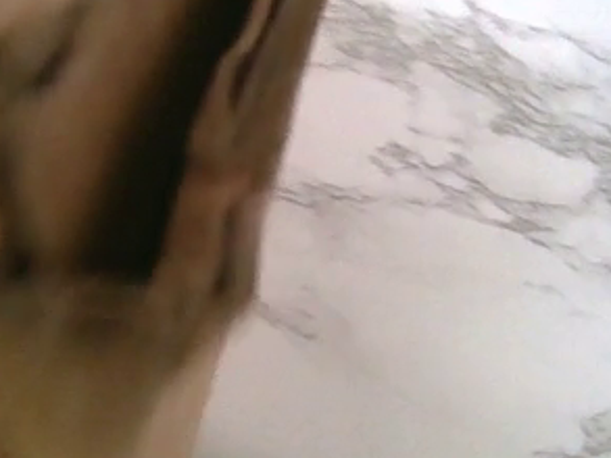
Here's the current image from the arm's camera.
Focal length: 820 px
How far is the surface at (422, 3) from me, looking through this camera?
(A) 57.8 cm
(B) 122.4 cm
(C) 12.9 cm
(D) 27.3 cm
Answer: D
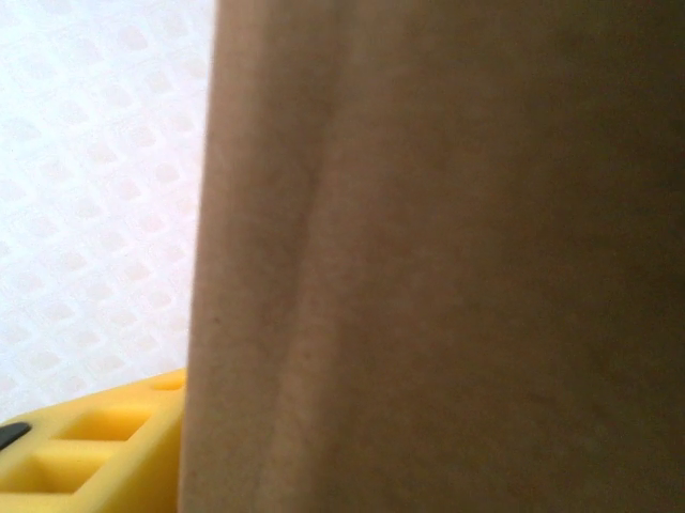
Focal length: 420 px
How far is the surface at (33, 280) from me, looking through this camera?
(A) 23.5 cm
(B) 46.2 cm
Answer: B
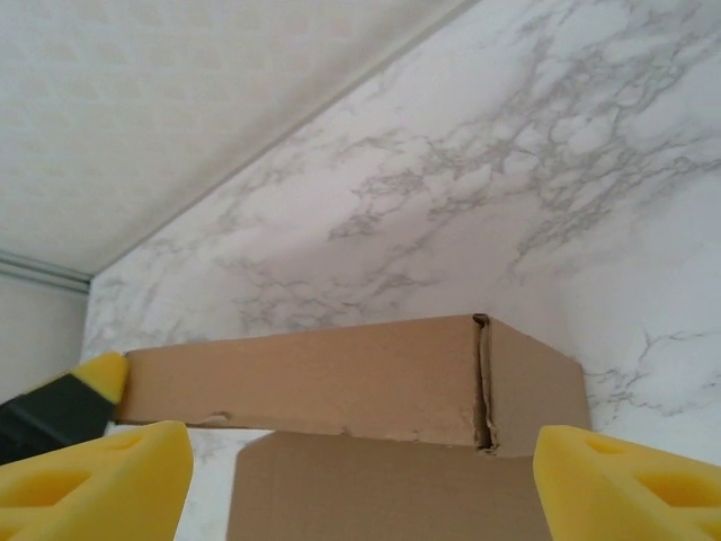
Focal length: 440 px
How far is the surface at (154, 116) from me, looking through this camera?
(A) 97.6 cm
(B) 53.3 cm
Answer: B
